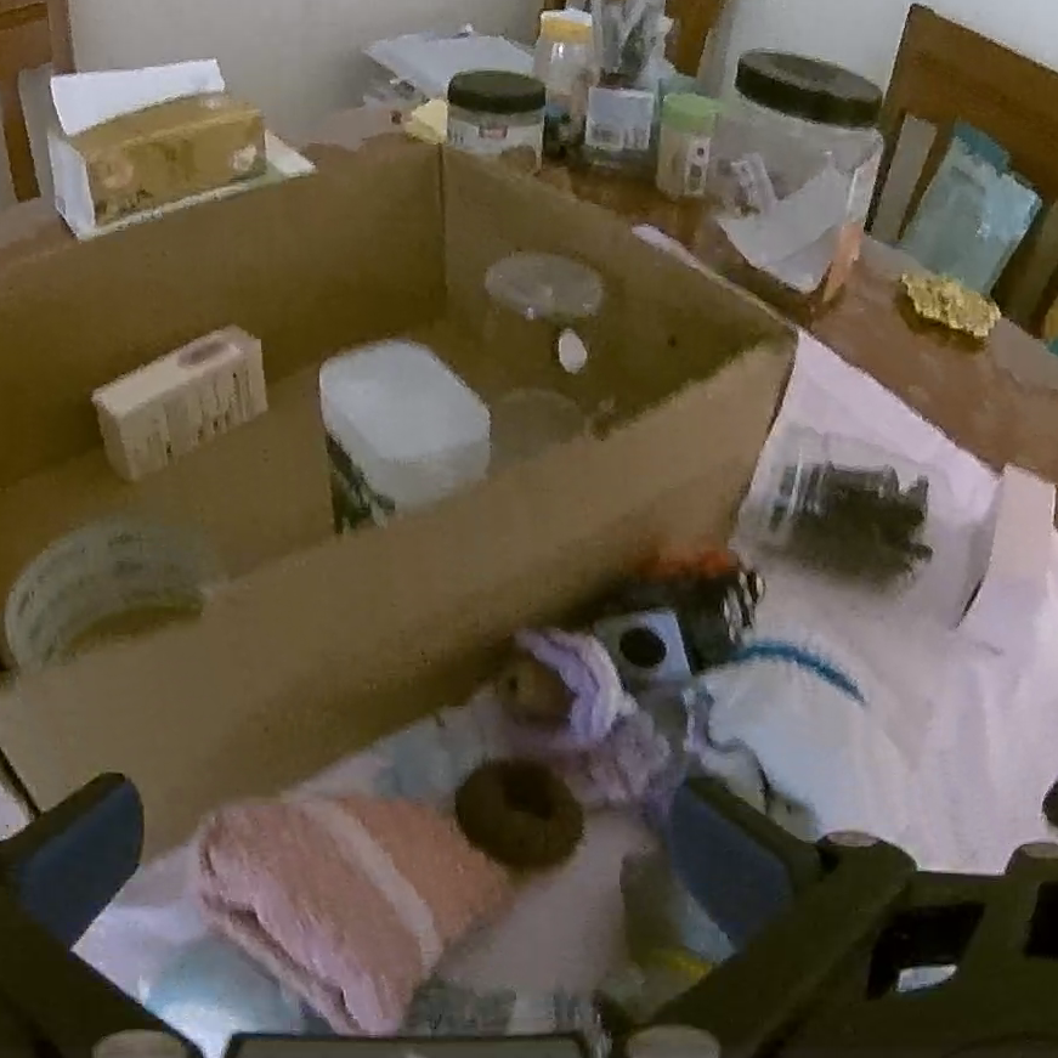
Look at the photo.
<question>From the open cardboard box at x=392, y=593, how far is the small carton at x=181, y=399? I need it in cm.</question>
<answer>19.0</answer>
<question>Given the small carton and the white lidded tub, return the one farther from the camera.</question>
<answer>small carton</answer>
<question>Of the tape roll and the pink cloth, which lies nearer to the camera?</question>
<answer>pink cloth</answer>
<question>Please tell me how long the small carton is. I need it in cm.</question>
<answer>8.2</answer>
